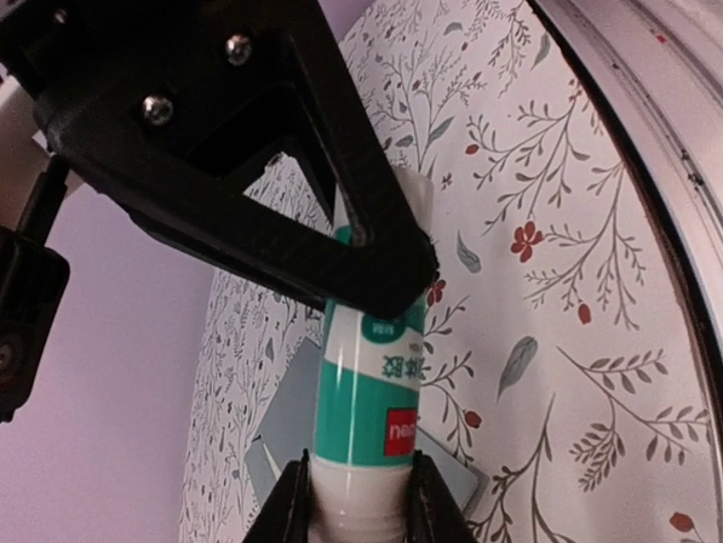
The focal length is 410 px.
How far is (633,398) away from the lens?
118mm

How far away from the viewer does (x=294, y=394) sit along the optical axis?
13.03 inches

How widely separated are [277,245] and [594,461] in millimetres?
132

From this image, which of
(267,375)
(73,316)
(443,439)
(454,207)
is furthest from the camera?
(73,316)

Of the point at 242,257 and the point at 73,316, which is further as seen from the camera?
the point at 73,316

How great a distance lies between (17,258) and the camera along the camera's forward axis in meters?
0.076

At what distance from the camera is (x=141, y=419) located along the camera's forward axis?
61.0 cm

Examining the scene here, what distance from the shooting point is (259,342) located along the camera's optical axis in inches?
17.43

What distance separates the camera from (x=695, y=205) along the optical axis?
0.115 metres

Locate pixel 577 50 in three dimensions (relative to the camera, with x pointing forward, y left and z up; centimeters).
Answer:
(17.9, -11.6, 11.8)

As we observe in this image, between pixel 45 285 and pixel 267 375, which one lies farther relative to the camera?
pixel 267 375

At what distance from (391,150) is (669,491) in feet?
0.955

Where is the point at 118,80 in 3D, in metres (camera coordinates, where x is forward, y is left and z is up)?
(0.066, 0.048, 0.038)

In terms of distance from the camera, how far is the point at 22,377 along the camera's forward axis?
88mm

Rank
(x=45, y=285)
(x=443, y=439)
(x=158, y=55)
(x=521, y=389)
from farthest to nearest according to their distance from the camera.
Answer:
(x=443, y=439)
(x=521, y=389)
(x=45, y=285)
(x=158, y=55)

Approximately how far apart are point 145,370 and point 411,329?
0.710 m

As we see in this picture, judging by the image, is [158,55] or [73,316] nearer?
[158,55]

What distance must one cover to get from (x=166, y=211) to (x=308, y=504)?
6.6 cm

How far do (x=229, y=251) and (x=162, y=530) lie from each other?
703mm

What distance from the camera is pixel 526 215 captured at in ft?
0.612

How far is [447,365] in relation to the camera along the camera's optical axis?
20.3cm

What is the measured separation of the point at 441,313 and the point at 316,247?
15.0 cm

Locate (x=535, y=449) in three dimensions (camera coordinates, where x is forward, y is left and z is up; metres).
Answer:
(0.145, -0.070, -0.071)
